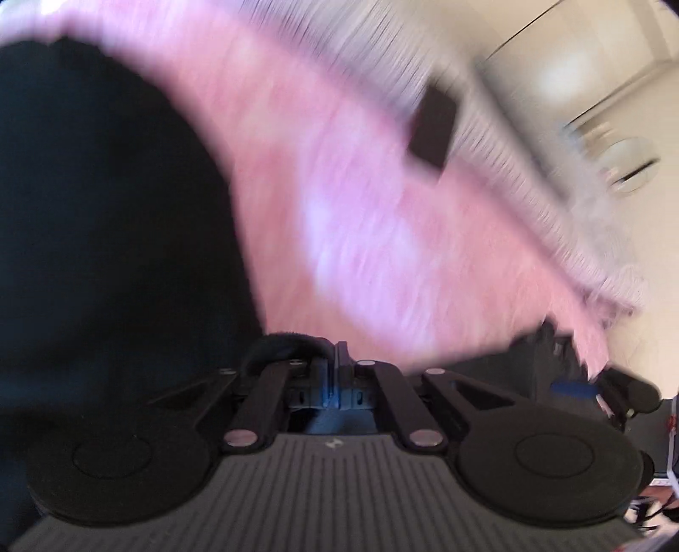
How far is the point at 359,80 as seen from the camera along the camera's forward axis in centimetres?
41.0

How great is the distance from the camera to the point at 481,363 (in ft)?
1.136

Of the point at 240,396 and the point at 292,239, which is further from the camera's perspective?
the point at 292,239

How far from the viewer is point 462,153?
471 millimetres

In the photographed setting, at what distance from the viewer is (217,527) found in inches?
1.46

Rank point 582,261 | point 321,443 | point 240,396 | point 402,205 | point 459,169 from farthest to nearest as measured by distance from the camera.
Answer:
1. point 582,261
2. point 459,169
3. point 402,205
4. point 240,396
5. point 321,443

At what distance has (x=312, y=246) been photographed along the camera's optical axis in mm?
268

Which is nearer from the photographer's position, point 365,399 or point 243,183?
point 365,399

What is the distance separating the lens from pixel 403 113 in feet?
1.441

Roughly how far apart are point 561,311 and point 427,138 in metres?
0.569

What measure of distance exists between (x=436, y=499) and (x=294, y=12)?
523mm

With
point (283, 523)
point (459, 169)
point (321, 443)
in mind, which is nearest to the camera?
point (283, 523)

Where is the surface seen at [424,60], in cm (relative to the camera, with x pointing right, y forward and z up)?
(13.5, 39.0, 34.0)

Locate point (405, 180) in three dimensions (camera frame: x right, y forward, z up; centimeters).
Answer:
(9.0, 39.6, 13.3)

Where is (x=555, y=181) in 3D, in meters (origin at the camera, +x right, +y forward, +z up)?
(0.498, 0.572, 0.227)

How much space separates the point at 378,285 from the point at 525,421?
23.6 centimetres

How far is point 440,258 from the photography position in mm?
373

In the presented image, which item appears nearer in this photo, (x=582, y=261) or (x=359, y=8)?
(x=359, y=8)

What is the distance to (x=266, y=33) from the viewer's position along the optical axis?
35.3 cm

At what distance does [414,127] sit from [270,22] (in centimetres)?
27.8

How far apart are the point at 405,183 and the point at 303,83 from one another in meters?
0.190

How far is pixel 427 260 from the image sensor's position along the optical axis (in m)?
0.354

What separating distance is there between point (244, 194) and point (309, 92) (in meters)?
0.204
